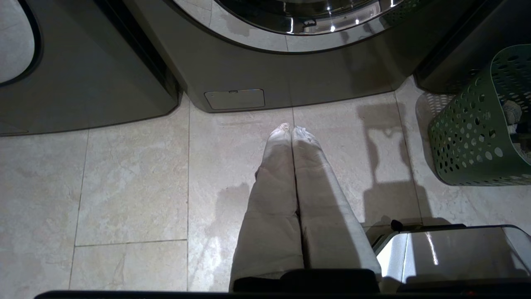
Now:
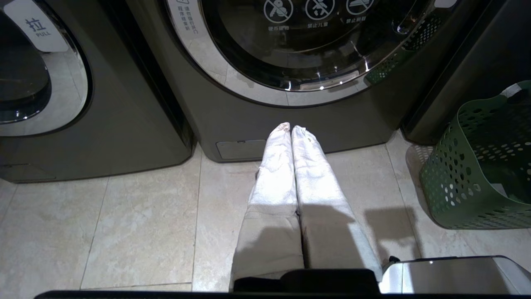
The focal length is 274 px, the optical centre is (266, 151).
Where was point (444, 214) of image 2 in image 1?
[452, 173]
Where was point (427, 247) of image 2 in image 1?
[427, 204]
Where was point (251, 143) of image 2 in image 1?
[245, 92]
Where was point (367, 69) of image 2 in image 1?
[392, 5]
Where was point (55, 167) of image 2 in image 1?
[24, 121]
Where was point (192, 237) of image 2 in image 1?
[184, 194]
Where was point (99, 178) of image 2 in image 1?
[78, 131]
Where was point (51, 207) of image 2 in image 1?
[30, 163]
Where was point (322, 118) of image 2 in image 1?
[327, 66]
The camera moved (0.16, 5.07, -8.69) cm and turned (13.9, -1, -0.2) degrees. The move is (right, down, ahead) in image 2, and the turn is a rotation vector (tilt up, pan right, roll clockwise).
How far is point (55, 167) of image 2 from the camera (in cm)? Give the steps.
In image 1: (24, 121)
Lens distortion: small
Without the rotation = (24, 121) rotated by (-13.9, 1, 0.2) degrees = (32, 187)
Shift in x = 32 - 55 = -23 px
Pixels from centre = 32 - 266 = -234 px
Depth = (focal length * move right - pixels from centre * move ahead) / shift = (274 * 0.16 - (-234) * (-8.69)) / (-23) = (43.84 - 2033.46) / (-23) = -1989.62 / (-23) = 86.5 cm
